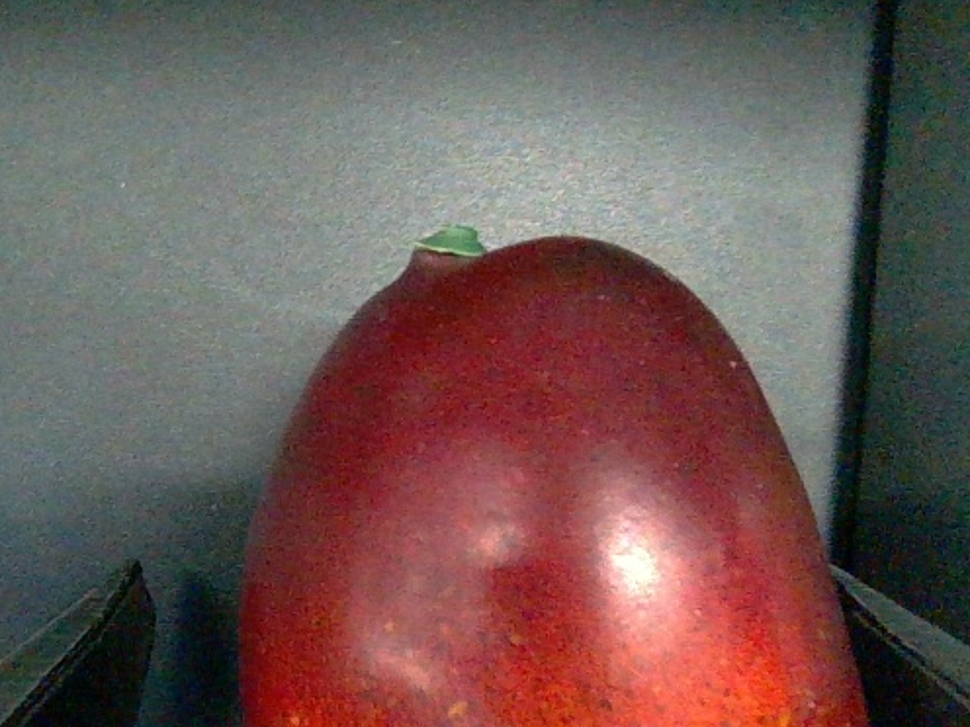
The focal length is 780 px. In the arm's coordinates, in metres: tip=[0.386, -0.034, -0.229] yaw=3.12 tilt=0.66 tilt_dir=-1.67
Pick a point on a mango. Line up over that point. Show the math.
Mango: at (550, 595)
Where the gripper would land: (456, 583)
Gap right in the picture ≈ 0.002 m
Gap up in the picture ≈ 0.002 m
Picture right, in the arm's axes = (cos(yaw), sin(yaw)) = (cos(3.12), sin(3.12)) = (-1.000, 0.022)
Picture up, in the arm's axes = (-sin(yaw), cos(yaw)) = (-0.022, -1.000)
Move = gap right × picture right + gap up × picture up = 0.002 × (-1.000, 0.022) + 0.002 × (-0.022, -1.000) = (-0.002, -0.002) m
New position = tip + move = (0.386, -0.034) + (-0.002, -0.002) = (0.384, -0.036) m
Distance to move = √((-0.002)² + (-0.002)²) = 0.003 m
Lined up already (within 0.02 m)? 0.003 < 0.02, so yes
